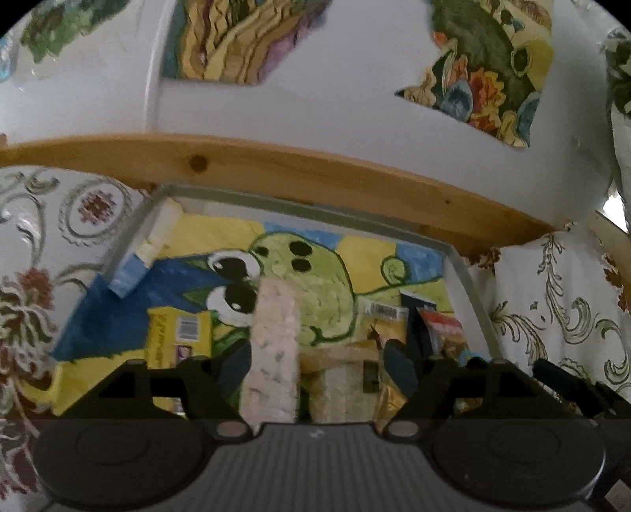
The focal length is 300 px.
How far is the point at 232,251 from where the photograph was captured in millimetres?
280

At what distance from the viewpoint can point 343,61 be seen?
0.279 meters

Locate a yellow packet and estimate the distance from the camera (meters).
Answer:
(178, 335), 0.192 meters

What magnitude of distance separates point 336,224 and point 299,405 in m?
0.205

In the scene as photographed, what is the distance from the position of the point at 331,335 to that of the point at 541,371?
0.185 meters

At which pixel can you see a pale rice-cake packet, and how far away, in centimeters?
[274, 355], 18.7 centimeters

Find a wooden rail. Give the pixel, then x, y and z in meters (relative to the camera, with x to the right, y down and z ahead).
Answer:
(316, 173), at (-0.002, -0.105, 0.294)

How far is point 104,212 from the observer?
0.207 metres

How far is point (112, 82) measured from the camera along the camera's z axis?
9.62 inches

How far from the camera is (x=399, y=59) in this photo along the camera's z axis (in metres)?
0.279

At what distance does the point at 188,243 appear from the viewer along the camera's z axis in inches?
10.57

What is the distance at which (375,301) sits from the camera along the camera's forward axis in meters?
0.281

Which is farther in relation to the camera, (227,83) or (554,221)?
(554,221)

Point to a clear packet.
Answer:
(339, 378)

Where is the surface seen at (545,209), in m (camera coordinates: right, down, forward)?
(0.418, -0.119, 0.409)

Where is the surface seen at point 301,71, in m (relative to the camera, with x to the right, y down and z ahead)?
(-0.019, -0.238, 0.284)

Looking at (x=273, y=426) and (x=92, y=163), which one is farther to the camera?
(x=92, y=163)

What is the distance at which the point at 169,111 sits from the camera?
0.287m

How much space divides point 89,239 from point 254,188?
0.574ft

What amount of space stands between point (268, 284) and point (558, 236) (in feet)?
1.147

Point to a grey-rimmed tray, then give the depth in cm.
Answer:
(130, 240), 22.3 cm

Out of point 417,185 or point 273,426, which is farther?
point 417,185
